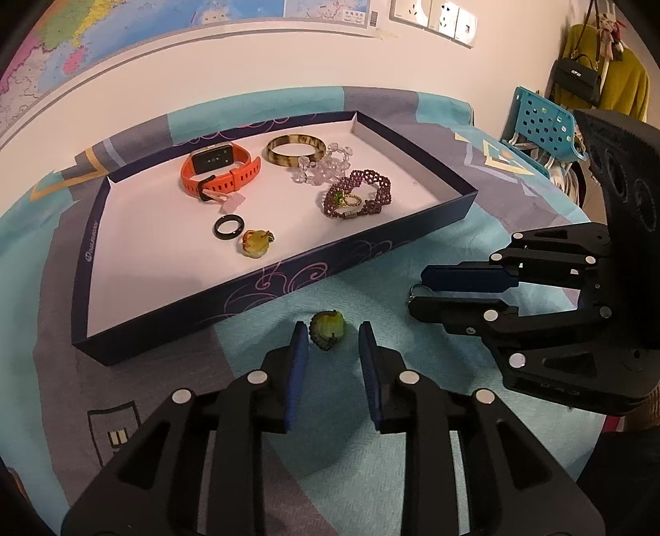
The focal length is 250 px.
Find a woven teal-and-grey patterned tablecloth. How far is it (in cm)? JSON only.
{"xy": [363, 461], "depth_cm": 9.0}
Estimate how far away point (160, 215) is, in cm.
17.1
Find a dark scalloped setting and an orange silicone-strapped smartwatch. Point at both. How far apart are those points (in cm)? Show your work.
Dark scalloped setting: at (328, 330), depth: about 12.4 cm
Orange silicone-strapped smartwatch: at (218, 168), depth: about 21.6 cm
Difference in the image plane: about 16.7 cm
Depth difference = 21.6 - 12.4 = 9.2 cm
Straight-line distance = sqrt(difference in the image plane^2 + depth difference^2) = sqrt(16.7^2 + 9.2^2) = 19.1 cm
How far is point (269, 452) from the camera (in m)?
0.09
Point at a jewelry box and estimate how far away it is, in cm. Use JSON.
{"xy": [288, 285], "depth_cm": 13.5}
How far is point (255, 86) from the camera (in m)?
0.27
